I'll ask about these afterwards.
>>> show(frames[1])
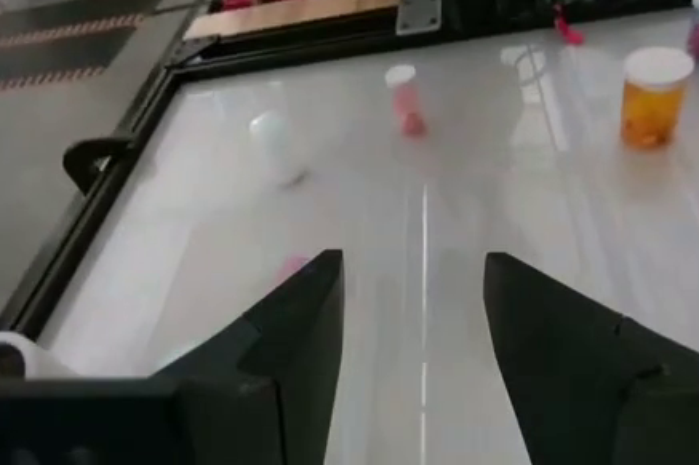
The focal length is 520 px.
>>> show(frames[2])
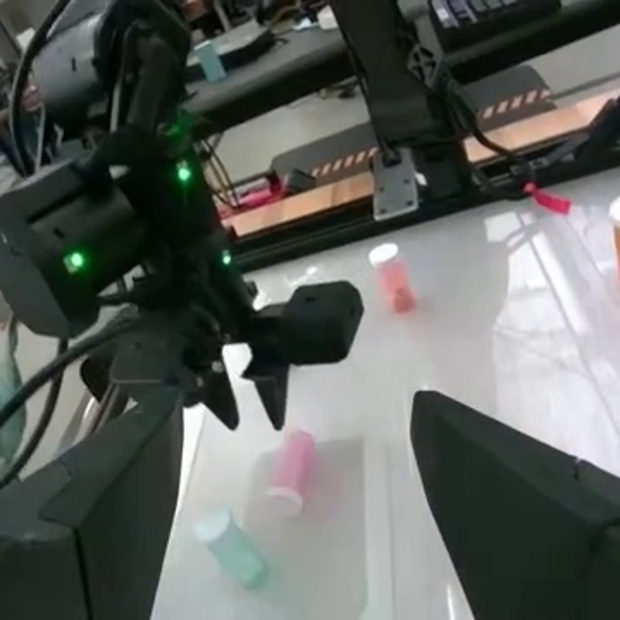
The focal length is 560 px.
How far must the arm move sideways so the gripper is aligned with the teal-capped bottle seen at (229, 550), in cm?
2.3 to the left
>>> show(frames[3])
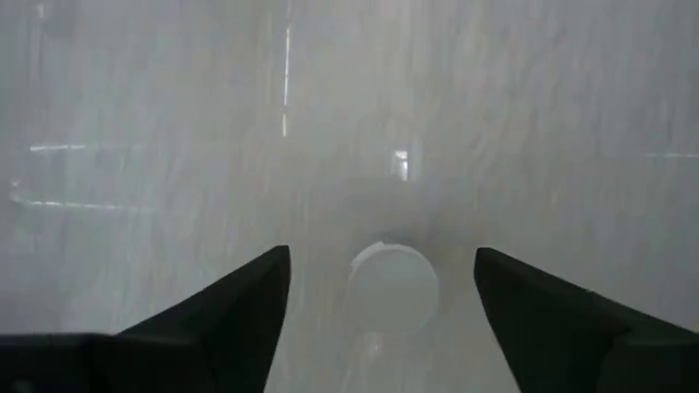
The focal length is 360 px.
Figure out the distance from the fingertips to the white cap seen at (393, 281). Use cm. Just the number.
1.2
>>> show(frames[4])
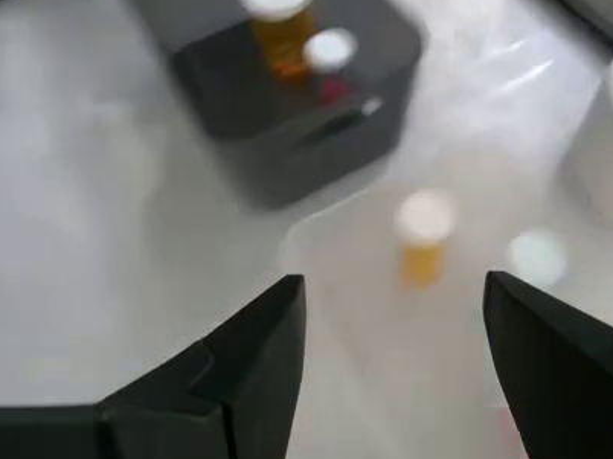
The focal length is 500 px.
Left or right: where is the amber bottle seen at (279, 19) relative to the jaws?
left
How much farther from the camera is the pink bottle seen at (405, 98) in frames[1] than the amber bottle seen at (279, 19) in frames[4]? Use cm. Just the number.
13.5
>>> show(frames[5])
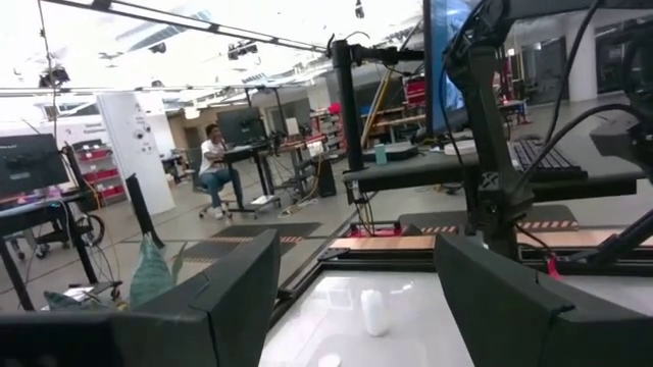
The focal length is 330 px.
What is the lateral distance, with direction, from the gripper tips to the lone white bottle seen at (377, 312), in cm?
5.9 to the right
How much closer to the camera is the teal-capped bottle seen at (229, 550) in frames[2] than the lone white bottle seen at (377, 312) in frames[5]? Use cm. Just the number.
14.2
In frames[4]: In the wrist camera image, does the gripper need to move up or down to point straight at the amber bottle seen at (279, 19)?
up
